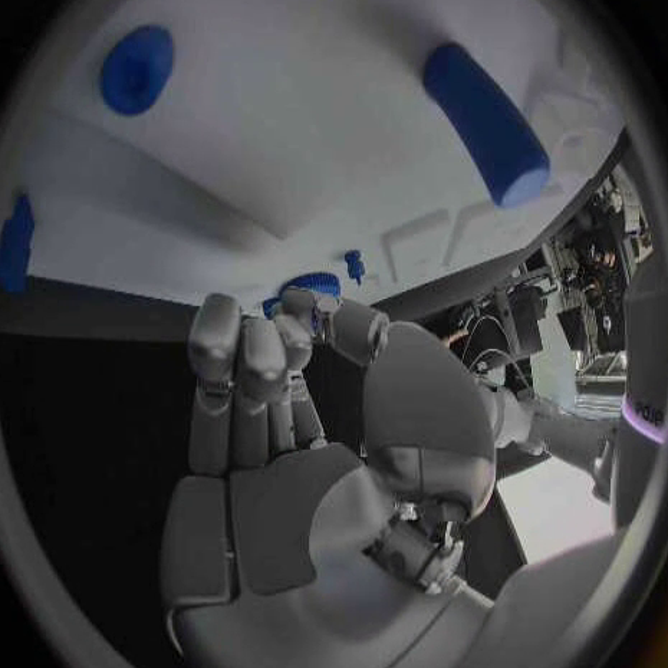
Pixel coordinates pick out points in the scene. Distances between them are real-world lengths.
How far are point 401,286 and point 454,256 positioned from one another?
8.4 centimetres

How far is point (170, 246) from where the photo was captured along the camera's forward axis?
7.9 cm

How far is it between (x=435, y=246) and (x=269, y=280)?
14.8cm

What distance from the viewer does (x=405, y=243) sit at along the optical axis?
0.136 metres

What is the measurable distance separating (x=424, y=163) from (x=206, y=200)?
10.5 cm

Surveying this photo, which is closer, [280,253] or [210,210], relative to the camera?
[210,210]

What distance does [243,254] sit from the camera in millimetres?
113

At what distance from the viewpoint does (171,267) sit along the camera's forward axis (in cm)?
9.5

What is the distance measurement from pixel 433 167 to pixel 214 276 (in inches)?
5.91

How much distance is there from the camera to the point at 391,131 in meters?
0.060

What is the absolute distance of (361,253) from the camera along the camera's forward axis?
0.504ft

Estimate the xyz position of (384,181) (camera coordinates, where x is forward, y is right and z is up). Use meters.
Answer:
(0.086, 0.026, 0.063)

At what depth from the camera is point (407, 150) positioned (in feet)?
0.226

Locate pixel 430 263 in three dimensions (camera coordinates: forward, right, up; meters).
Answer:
(0.189, 0.104, 0.060)

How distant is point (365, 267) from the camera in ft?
0.592

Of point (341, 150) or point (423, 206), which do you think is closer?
point (341, 150)

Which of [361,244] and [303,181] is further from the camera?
[361,244]

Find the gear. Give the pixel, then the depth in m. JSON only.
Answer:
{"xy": [323, 282], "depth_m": 0.164}
